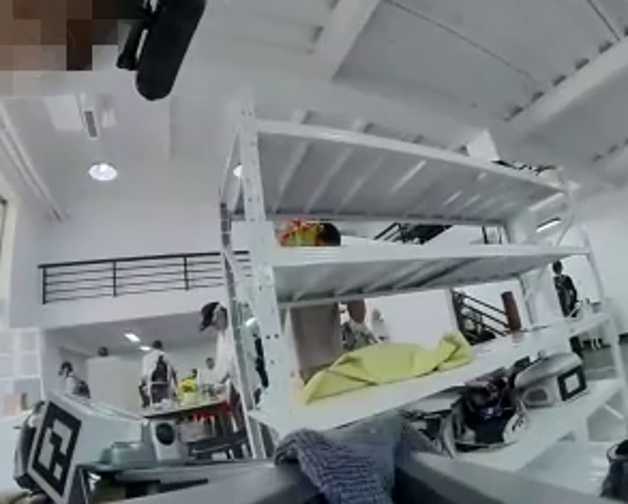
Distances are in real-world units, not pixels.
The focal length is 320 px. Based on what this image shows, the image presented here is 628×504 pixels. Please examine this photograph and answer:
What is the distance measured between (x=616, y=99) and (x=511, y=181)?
7.639 feet

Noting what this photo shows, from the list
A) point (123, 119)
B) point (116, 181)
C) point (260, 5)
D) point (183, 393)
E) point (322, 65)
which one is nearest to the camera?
point (260, 5)

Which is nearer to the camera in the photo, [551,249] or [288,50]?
[551,249]

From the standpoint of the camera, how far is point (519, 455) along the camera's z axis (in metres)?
0.884

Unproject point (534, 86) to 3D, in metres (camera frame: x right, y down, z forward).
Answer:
(1.796, -1.479, 2.241)

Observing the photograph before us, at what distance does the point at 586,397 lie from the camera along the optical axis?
120.0 cm

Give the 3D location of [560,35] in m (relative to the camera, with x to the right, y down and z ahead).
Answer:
(1.659, -1.636, 1.710)

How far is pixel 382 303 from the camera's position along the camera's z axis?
580.0 cm

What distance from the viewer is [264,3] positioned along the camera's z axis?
158.1 centimetres

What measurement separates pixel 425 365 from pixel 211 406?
5.182 ft

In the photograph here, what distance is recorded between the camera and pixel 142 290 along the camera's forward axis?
6791 millimetres

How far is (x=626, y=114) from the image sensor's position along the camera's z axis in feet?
8.037

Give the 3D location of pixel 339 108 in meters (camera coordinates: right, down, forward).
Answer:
(0.147, -0.946, 2.070)

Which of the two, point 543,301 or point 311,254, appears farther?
point 543,301

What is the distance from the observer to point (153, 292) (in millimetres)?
6839

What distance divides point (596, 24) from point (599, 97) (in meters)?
1.046

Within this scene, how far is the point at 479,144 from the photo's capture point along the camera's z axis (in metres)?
2.443

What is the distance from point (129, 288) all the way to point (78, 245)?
146.9cm

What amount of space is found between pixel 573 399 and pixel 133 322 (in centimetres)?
753.4

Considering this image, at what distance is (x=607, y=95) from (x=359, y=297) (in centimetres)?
319.9

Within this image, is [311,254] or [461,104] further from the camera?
[461,104]

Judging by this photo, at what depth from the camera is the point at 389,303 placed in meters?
5.661

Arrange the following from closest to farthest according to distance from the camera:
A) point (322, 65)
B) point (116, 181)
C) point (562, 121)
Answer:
1. point (322, 65)
2. point (562, 121)
3. point (116, 181)
